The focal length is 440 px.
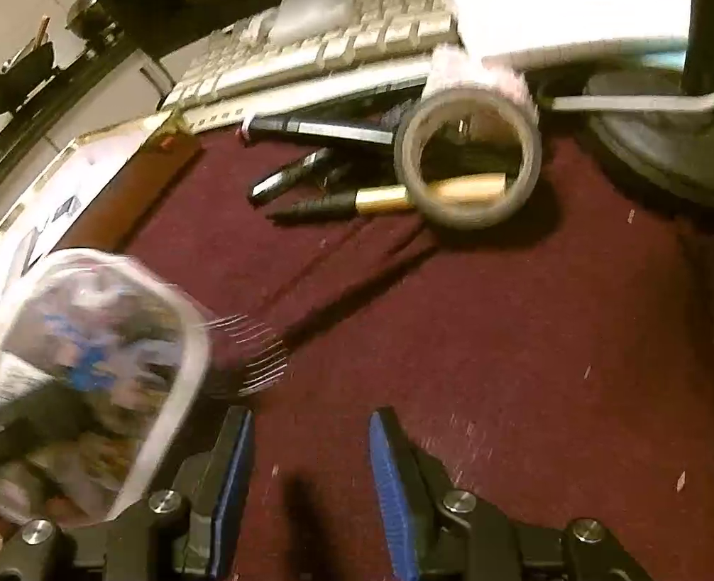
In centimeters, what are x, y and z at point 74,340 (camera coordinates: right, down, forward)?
(-9.1, 1.6, 12.0)

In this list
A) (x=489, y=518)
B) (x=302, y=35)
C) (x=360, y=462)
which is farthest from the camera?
(x=302, y=35)

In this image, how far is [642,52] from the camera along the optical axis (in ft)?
0.482

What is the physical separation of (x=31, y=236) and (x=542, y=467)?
1.325 ft

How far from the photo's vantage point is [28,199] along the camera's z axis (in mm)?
372

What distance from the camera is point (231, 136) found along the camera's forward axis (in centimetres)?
31.4

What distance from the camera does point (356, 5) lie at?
29.1cm

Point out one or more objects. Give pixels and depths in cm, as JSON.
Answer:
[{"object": "pouch", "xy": [90, 362], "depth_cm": 12.1}, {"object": "tape roll", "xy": [470, 165], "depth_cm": 17.4}, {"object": "white keyboard", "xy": [317, 42], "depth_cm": 29.1}]

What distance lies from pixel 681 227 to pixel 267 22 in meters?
0.346

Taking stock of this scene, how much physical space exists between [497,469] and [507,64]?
0.163 m

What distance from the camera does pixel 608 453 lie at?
0.334 feet

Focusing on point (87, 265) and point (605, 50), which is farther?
point (605, 50)

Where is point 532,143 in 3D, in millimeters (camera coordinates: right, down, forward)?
(65, -54, 146)

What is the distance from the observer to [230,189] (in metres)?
0.262

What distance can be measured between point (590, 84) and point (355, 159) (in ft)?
0.390

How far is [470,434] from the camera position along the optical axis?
0.400ft

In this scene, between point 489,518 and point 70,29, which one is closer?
point 489,518

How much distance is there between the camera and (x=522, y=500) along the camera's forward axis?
4.10 inches
